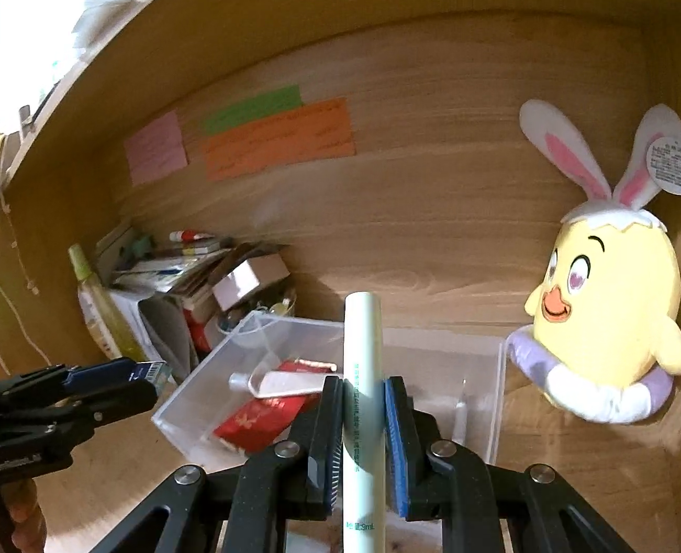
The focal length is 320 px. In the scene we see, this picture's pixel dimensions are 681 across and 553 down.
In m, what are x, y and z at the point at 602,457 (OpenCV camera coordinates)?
(0.217, 0.145, 0.168)

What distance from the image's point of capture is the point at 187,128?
0.37 meters

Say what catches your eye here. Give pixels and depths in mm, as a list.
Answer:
- pale green tube (363,426): 103 mm
- yellow bunny plush (612,316): 159 mm
- red packet (261,416): 260 mm
- white tube (271,382): 291 mm

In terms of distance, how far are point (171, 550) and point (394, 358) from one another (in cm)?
26.3

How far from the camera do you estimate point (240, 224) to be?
41.9 centimetres

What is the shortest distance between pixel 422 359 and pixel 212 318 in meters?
0.27

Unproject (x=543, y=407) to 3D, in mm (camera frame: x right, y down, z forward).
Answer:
(187, 117, 237)

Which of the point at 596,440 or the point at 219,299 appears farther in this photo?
the point at 219,299

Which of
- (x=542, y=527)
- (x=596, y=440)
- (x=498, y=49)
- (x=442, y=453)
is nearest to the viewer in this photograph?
(x=542, y=527)

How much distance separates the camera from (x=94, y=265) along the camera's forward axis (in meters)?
0.39

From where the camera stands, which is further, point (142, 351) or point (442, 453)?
point (142, 351)

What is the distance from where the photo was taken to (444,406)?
0.890ft

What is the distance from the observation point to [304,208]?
0.38 m

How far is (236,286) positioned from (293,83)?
0.793ft

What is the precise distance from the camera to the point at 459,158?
287mm

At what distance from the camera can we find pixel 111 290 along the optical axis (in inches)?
14.21

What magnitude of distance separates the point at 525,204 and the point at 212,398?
1.193 feet

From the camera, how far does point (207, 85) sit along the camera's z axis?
13.03 inches
